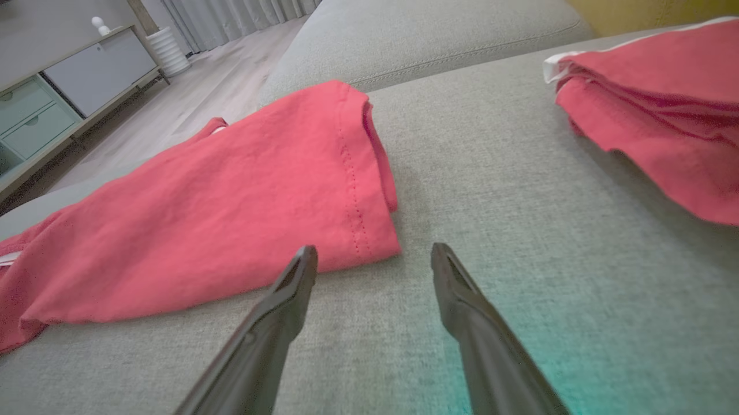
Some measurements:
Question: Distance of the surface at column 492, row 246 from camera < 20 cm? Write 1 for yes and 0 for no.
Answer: 1

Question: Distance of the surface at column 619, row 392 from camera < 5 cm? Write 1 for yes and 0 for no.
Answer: 0

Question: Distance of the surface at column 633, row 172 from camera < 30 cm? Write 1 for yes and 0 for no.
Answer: 1

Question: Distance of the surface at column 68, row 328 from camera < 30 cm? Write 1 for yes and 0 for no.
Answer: 1

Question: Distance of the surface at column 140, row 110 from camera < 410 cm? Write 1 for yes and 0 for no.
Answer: 1

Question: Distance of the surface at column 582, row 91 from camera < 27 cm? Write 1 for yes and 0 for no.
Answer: 1

